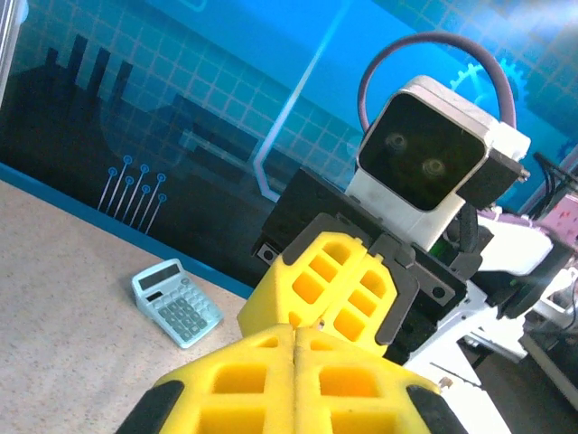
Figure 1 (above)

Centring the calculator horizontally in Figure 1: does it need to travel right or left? right
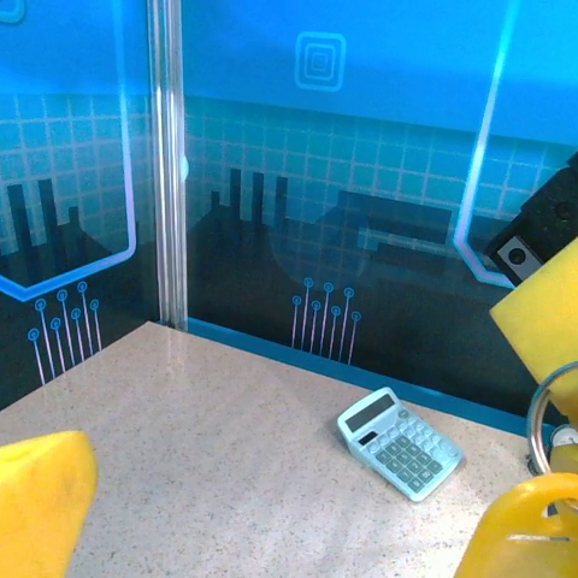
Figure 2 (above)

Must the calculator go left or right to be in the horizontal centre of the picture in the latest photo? left
